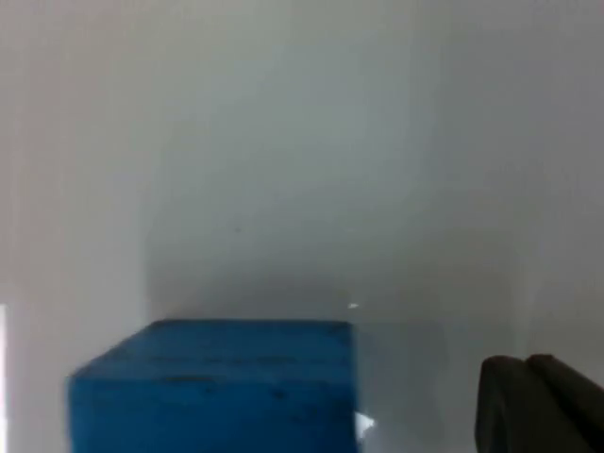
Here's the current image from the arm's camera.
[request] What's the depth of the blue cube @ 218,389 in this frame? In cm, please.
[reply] 9.8 centimeters
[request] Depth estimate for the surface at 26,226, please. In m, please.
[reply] 0.150 meters
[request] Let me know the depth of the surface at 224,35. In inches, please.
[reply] 5.6 inches
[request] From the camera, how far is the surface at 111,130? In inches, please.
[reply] 5.8 inches
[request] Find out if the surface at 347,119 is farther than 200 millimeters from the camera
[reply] no
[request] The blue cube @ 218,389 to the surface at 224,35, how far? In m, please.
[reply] 0.088 meters
